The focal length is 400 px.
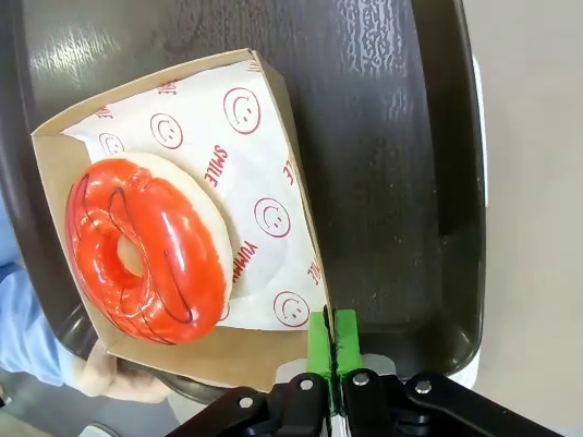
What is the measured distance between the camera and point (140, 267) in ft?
0.554

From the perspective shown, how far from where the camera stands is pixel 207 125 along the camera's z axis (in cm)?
15.6

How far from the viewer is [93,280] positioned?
16.5cm

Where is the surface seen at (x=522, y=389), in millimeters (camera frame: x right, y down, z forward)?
(337, 250, 471)

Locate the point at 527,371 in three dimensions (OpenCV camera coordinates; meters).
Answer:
(0.333, 0.215, 0.459)

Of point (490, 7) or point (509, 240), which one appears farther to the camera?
point (509, 240)

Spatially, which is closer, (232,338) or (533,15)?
(232,338)

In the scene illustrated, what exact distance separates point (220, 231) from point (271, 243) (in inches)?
0.97

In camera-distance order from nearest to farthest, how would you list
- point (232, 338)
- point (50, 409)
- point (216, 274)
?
point (216, 274) → point (232, 338) → point (50, 409)

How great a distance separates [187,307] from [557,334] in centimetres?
49.8

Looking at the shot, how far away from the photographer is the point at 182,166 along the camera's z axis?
6.47 inches

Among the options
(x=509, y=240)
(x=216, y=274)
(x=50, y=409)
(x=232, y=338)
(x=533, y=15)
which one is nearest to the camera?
(x=216, y=274)

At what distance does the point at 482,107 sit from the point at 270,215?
1.019ft

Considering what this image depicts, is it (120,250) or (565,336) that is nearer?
(120,250)

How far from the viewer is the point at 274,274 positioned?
0.174m

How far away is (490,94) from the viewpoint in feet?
1.175

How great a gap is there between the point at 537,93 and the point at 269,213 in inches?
13.66

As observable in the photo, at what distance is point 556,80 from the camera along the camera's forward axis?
332 millimetres

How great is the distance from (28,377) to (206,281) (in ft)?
11.812

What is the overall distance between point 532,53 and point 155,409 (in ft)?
8.390

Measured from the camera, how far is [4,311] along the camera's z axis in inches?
15.16

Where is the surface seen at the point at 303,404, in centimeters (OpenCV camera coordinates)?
(0.3, 4.9, 9.6)

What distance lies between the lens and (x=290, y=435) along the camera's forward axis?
0.272 ft
